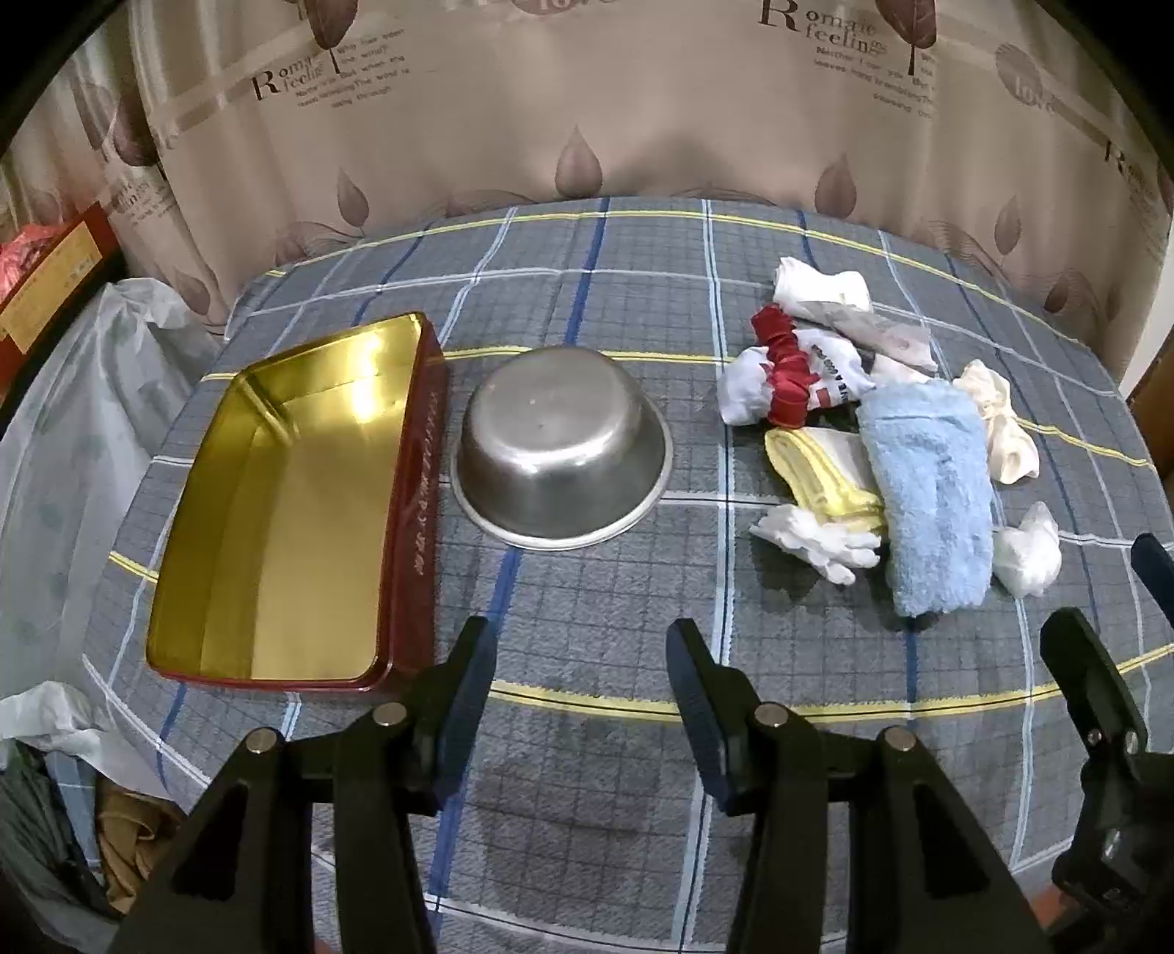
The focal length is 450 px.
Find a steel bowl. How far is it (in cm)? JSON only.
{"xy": [564, 452], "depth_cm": 20.6}
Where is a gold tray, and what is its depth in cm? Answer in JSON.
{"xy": [291, 571], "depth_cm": 23.1}
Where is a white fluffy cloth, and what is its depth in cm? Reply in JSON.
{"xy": [792, 528], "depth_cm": 15.8}
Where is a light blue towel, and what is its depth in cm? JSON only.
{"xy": [923, 435], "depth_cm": 15.6}
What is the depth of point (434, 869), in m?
0.141
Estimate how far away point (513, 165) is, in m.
0.380
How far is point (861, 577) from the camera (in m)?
0.195
